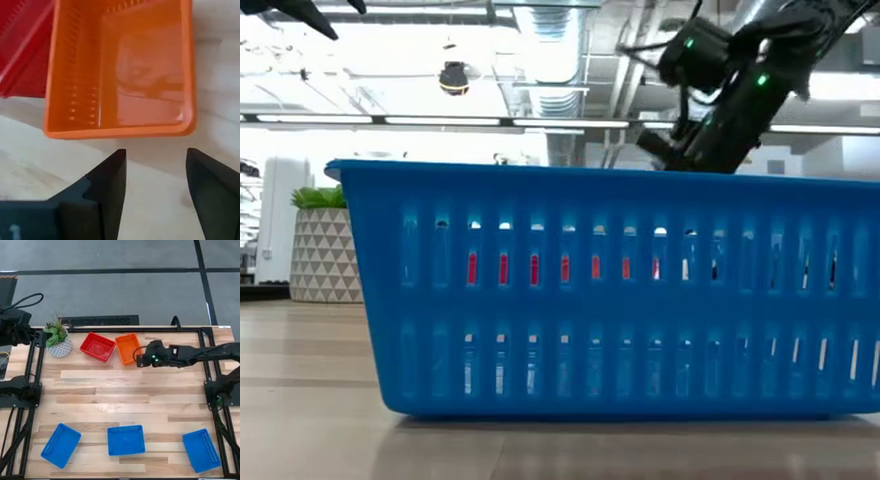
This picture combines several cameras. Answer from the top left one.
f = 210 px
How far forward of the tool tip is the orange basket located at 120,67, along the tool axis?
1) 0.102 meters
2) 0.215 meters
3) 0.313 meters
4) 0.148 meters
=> 4) 0.148 meters
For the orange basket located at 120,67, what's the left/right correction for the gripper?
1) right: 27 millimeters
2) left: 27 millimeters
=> 2) left: 27 millimeters
